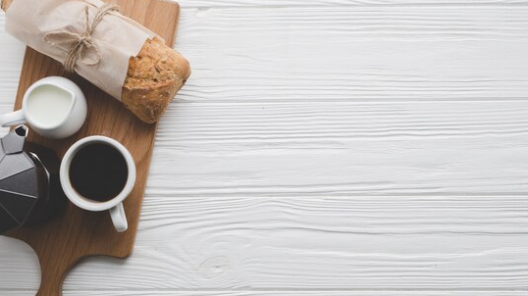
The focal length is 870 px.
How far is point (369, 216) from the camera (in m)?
0.98
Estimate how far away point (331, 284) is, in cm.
96.9
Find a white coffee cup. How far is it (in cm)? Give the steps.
Position in the image: (95, 204)
Edge pixels: (78, 141), (126, 229)
Apparent size = √((126 - 78)² + (229 - 141)²) = 100 px
True size ≈ 10.3 cm
Depth = focal length × true size / apparent size = 870 × 10.3 / 100 = 89.6 cm
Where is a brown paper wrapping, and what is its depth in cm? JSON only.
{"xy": [74, 21], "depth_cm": 91.7}
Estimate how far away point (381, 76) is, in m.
0.99
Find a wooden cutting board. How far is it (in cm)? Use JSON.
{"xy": [79, 222], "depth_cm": 94.8}
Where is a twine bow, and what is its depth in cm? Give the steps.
Position in the image: (79, 39)
Edge pixels: (63, 66), (113, 4)
Apparent size = √((113 - 63)² + (66 - 4)²) = 80 px
True size ≈ 8.4 cm
Depth = focal length × true size / apparent size = 870 × 8.4 / 80 = 91.3 cm
